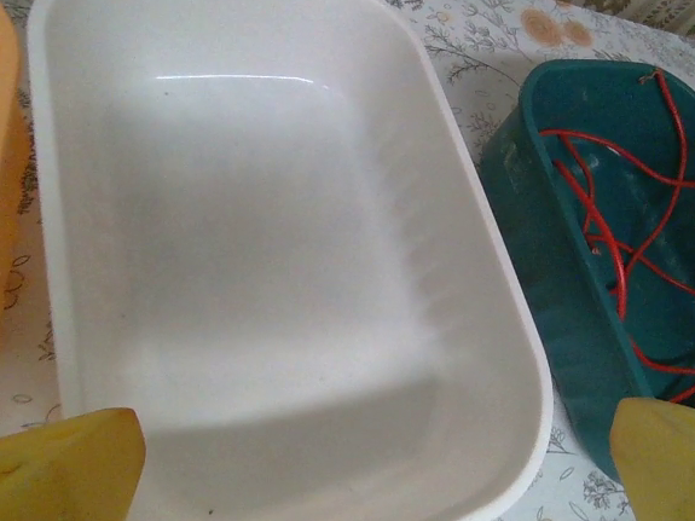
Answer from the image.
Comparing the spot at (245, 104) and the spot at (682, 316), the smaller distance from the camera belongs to the spot at (245, 104).
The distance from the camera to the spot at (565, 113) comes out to 12.0 in.
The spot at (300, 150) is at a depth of 10.1 in.
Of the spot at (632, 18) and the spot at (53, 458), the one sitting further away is the spot at (632, 18).
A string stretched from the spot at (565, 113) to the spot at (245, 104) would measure 8.1 in.
